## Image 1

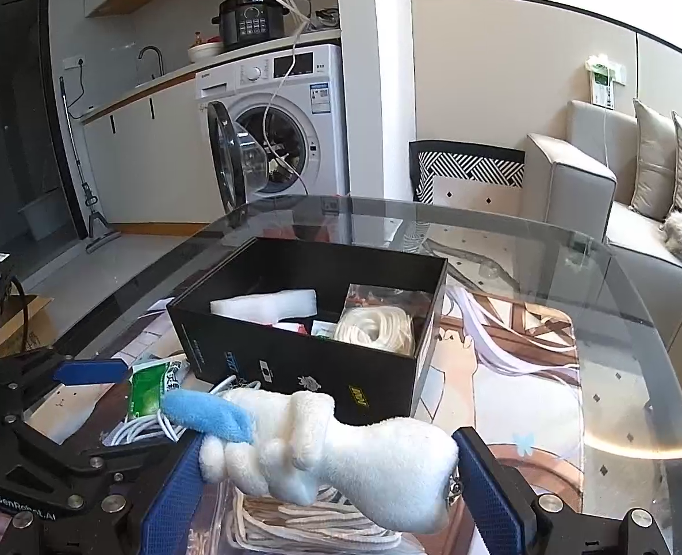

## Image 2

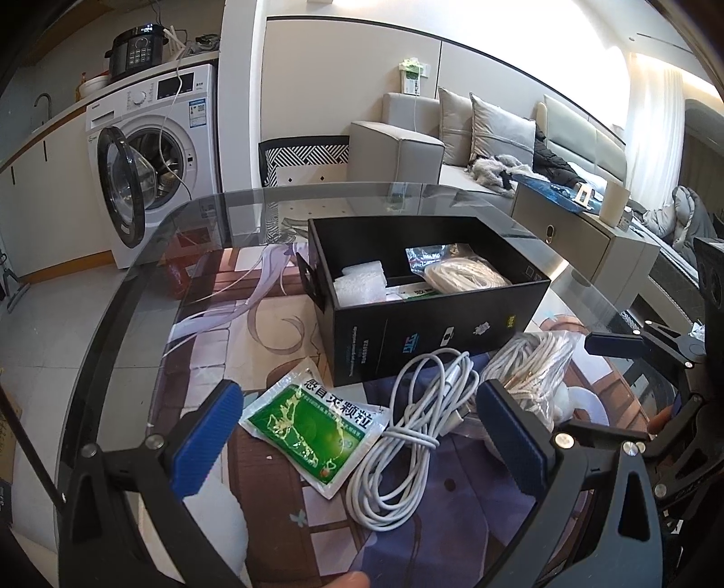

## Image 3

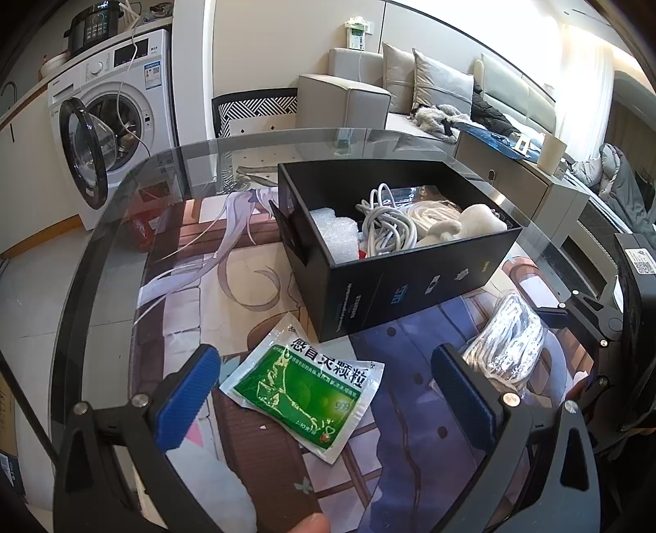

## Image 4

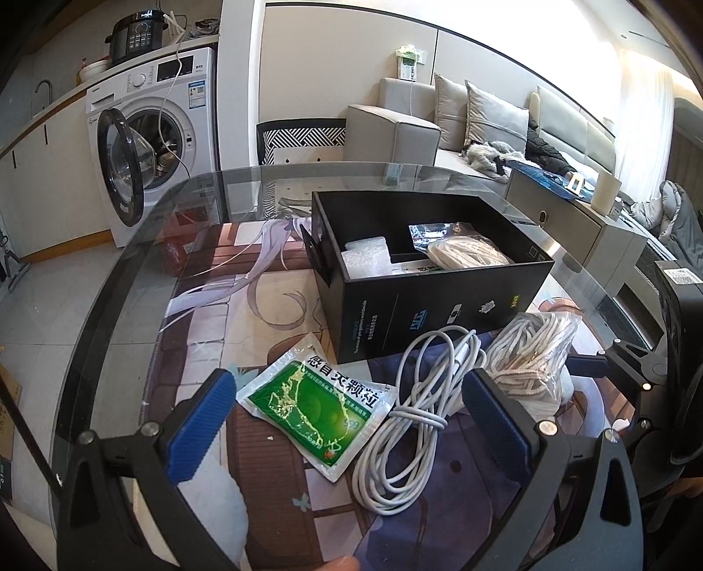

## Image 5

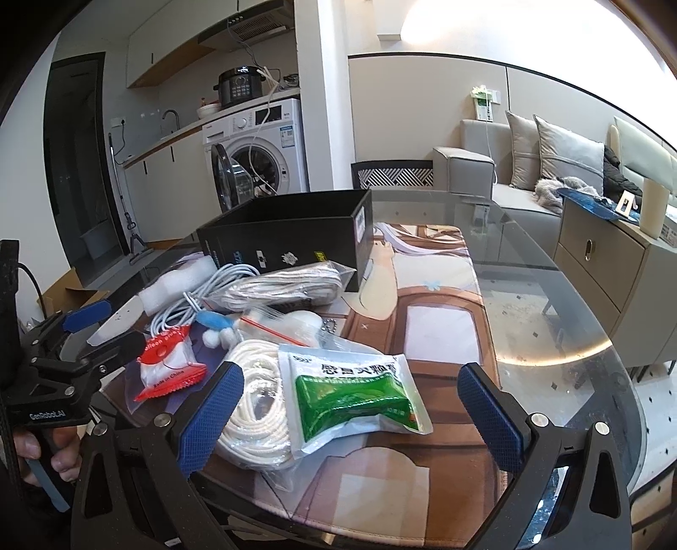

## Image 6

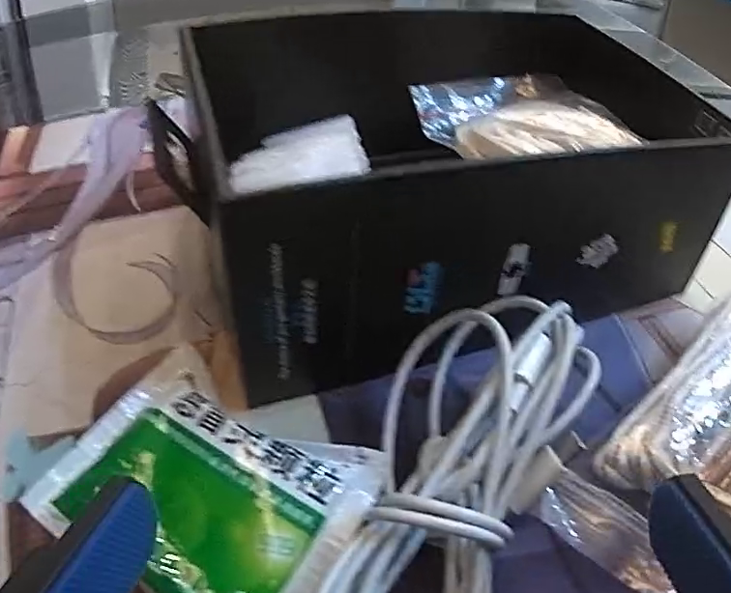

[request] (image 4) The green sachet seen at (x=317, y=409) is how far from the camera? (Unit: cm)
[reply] 14.3 centimeters
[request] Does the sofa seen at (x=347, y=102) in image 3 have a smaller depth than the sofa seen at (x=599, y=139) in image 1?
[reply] yes
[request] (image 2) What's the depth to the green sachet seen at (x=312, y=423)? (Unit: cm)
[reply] 15.4 centimeters
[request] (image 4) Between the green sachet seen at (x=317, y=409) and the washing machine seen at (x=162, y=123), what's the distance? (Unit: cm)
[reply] 116.1 centimeters
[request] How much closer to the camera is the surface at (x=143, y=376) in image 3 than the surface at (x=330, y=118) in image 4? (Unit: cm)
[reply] 121.2 centimeters
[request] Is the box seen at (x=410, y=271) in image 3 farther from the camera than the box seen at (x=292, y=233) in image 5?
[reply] no
